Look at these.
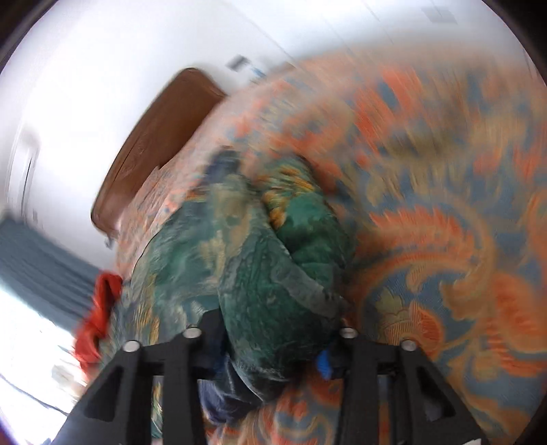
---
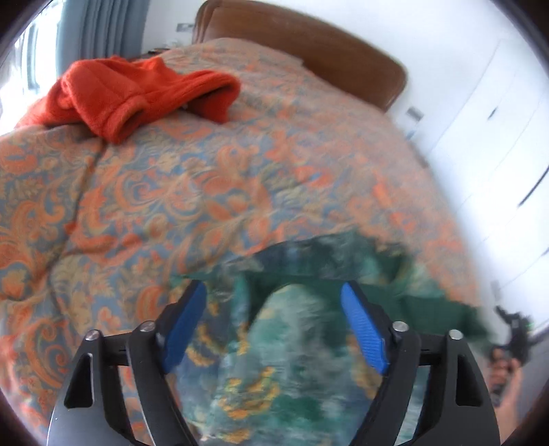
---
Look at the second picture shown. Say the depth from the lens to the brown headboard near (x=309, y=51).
From the lens, the brown headboard near (x=309, y=51) is about 46.4 in away.
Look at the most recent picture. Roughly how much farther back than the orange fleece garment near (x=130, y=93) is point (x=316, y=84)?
Depth-wise, point (x=316, y=84) exceeds the orange fleece garment near (x=130, y=93) by 32.8 in.
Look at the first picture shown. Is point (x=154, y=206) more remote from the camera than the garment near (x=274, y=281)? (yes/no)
Yes.
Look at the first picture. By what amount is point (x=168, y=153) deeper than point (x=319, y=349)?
Subtracting the depth of point (x=319, y=349) from that of point (x=168, y=153) gives 59.9 in.
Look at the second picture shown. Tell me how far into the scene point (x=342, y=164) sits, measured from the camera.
The distance from the camera to point (x=342, y=164) comes out to 21.0 in.
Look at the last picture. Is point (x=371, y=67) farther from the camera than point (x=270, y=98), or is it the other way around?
Of point (x=371, y=67) and point (x=270, y=98), the camera is farther from point (x=371, y=67).
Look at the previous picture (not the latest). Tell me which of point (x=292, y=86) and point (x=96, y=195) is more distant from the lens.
Ranking point (x=292, y=86) and point (x=96, y=195) by depth, the farther comes out as point (x=96, y=195).
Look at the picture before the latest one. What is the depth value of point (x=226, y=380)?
The distance between the lens and point (x=226, y=380) is 3.3 in.
